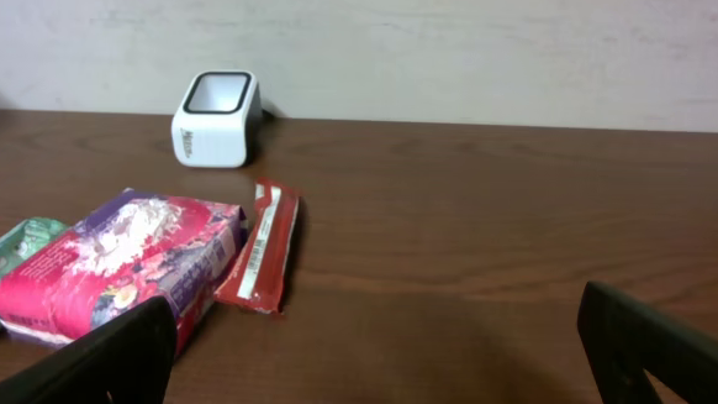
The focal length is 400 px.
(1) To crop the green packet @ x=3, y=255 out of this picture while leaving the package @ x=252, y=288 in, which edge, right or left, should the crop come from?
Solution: Left.
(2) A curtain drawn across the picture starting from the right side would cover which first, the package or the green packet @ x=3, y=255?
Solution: The package.
